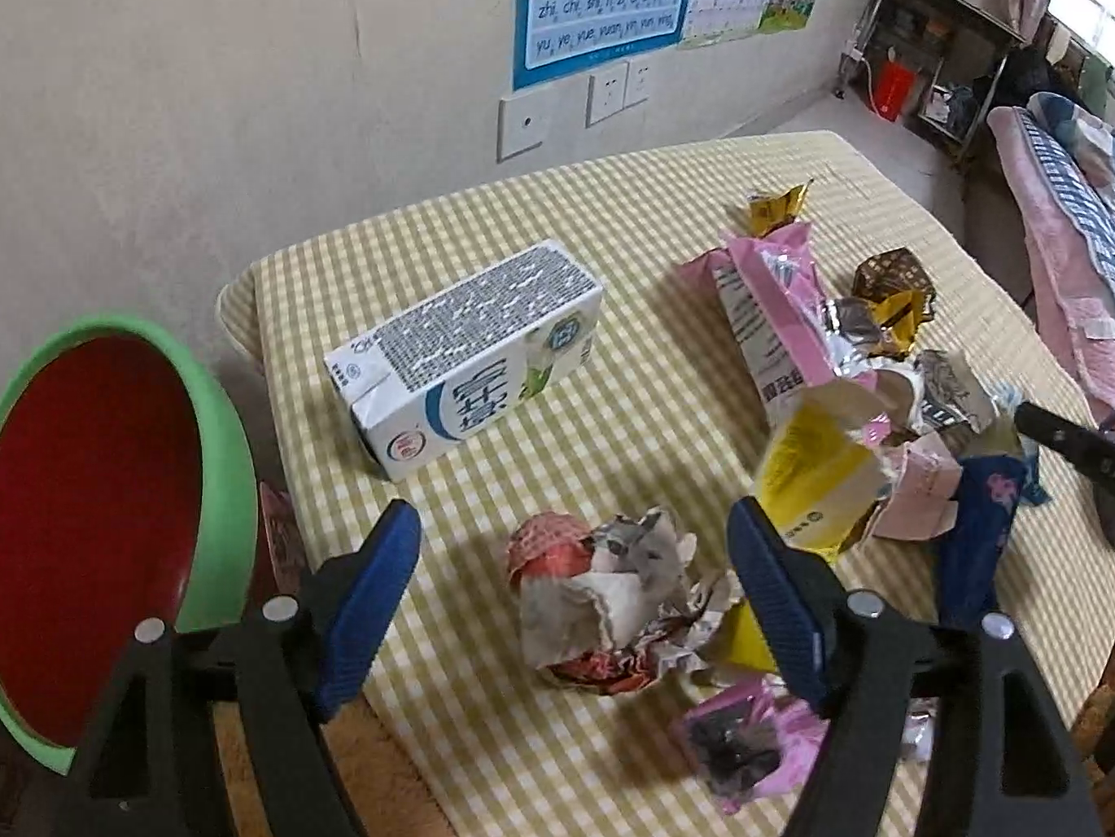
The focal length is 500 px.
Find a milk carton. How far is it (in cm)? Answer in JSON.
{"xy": [474, 370], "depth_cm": 17.8}
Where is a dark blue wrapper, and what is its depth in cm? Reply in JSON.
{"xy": [979, 516], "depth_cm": 17.5}
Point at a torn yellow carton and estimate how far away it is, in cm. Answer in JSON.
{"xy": [816, 475], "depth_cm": 15.8}
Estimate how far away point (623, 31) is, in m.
0.598
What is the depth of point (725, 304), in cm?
23.4
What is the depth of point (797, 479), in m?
0.162
